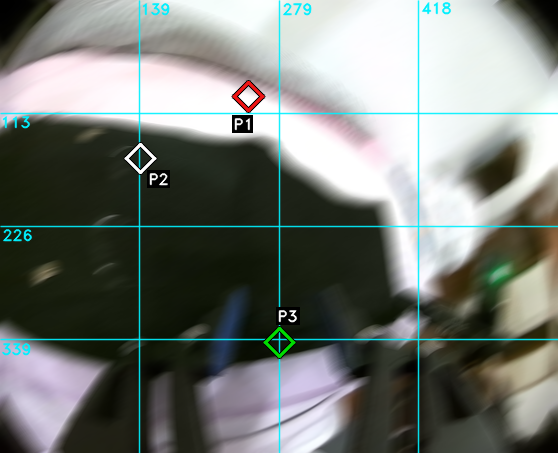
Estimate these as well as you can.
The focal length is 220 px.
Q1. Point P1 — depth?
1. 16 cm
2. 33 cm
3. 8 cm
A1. 2.

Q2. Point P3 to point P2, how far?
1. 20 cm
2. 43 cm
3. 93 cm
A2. 1.

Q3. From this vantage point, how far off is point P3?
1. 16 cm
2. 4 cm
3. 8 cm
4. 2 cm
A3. 1.

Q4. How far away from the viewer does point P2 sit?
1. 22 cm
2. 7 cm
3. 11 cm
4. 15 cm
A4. 4.

